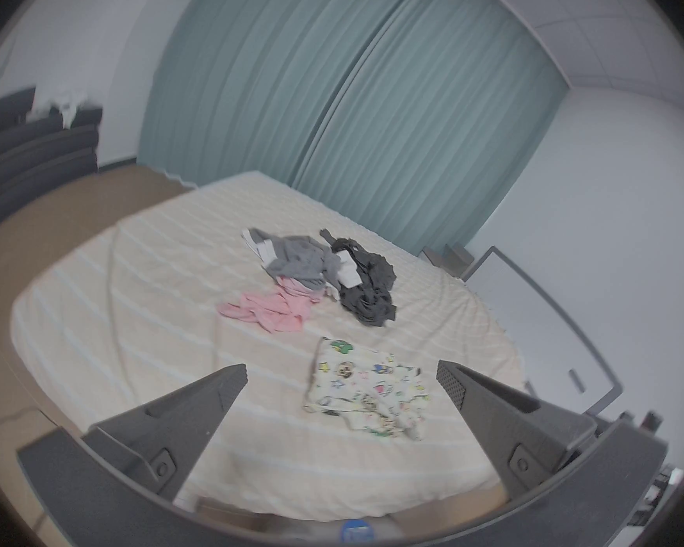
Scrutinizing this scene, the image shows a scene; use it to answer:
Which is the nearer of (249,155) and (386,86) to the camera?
(386,86)

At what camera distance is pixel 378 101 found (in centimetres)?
117.5

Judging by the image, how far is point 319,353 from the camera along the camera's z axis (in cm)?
41.1

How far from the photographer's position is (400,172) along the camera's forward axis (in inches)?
58.91

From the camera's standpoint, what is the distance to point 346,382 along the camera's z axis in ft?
1.25

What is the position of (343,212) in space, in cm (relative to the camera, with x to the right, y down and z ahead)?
(1.2, -51.9, 169.1)

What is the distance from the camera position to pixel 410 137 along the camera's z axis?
132.7 cm

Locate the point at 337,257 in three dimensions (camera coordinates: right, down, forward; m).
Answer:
(-0.014, -0.047, 0.577)

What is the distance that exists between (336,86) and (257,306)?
1557 mm

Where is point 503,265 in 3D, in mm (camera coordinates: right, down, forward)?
(1324, -58, 1385)

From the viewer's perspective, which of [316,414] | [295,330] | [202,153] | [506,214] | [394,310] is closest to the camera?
[316,414]

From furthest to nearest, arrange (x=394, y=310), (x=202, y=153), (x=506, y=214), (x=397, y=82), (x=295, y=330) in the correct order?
(x=506, y=214)
(x=202, y=153)
(x=397, y=82)
(x=394, y=310)
(x=295, y=330)

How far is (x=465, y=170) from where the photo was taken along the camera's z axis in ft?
4.80

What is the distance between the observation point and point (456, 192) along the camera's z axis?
1585 mm

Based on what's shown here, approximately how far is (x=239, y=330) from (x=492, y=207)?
2.25 meters

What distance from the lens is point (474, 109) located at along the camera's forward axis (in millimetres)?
1150

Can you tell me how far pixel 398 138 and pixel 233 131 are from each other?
1287 millimetres

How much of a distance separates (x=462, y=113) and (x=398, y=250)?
49.47 inches

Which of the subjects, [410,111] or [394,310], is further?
[410,111]

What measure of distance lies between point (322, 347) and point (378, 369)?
0.14m

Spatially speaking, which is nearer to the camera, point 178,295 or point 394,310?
point 178,295

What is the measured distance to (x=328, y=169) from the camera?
1.48 meters

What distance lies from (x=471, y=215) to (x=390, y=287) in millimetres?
1442
